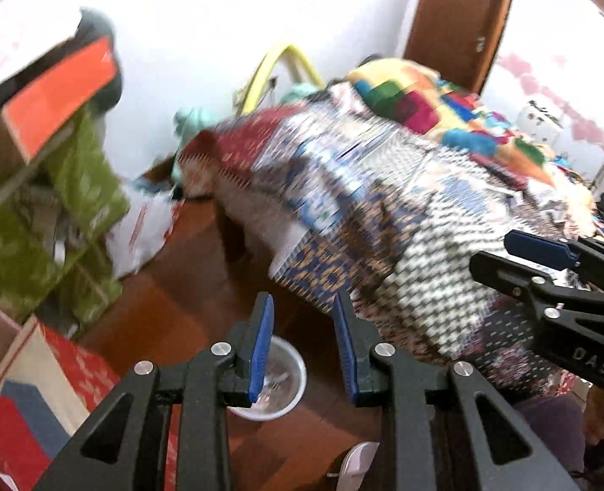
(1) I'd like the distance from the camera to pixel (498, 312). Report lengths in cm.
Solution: 35.3 cm
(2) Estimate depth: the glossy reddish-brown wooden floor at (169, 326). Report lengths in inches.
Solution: 26.8 in
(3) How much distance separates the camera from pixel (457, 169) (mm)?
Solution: 523 mm
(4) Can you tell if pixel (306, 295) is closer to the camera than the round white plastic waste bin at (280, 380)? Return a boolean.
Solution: True
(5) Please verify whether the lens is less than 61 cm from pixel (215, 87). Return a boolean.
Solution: False
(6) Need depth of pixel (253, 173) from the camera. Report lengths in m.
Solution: 0.448 m
